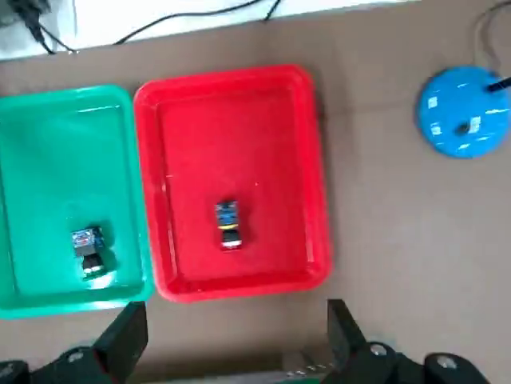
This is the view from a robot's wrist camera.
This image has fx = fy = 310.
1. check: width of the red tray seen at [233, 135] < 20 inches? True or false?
True.
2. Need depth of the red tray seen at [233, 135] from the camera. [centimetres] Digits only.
47.9
